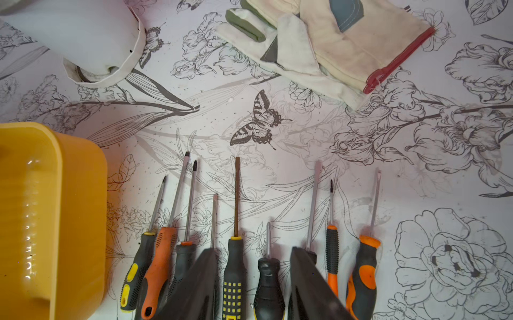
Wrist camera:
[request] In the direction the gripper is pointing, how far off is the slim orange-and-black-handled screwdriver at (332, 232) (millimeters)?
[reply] approx. 86 mm
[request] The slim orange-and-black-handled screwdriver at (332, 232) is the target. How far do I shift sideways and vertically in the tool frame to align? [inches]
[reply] right 3.5 in, down 3.0 in
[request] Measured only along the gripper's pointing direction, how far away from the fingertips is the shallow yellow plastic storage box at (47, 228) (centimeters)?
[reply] approx. 12.8 cm
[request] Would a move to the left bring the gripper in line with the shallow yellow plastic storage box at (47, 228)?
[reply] yes
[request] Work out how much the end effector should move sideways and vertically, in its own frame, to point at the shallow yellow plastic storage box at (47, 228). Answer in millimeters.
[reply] left 304 mm, down 119 mm
